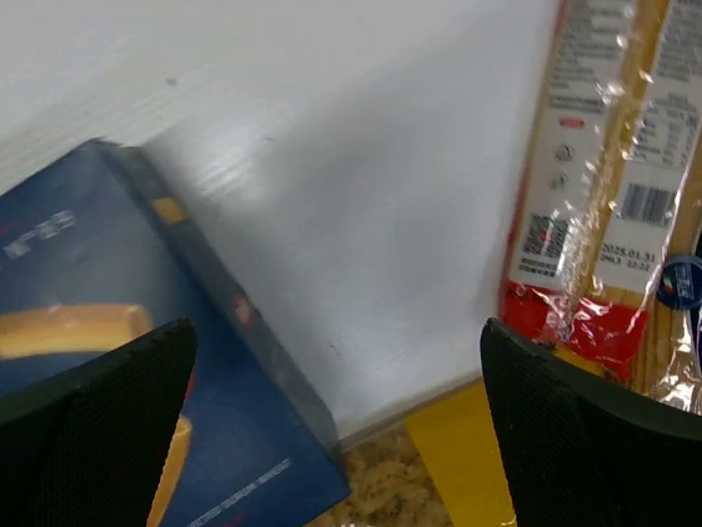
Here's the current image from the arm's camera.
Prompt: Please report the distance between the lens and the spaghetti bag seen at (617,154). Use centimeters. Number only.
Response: 26.6

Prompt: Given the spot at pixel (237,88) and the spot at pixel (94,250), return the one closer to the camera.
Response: spot at pixel (94,250)

